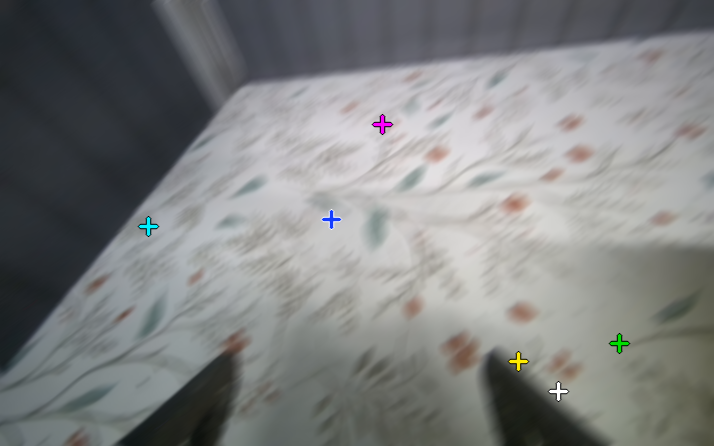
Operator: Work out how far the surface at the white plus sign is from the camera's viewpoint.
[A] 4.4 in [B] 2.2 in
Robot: [A] 4.4 in
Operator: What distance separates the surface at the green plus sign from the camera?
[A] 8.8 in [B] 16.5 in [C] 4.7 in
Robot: [C] 4.7 in
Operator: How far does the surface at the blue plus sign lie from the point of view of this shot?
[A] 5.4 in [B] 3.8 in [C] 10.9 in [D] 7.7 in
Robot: [D] 7.7 in
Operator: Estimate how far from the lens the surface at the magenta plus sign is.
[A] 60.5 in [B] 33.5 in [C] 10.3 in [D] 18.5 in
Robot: [C] 10.3 in
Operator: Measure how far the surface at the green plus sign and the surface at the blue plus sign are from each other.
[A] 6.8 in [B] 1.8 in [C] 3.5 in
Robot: [A] 6.8 in
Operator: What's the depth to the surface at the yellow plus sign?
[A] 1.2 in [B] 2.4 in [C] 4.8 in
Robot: [C] 4.8 in
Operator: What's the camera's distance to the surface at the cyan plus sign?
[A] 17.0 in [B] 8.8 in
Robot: [B] 8.8 in
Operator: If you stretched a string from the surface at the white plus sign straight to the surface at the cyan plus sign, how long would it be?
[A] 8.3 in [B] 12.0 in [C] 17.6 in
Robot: [B] 12.0 in
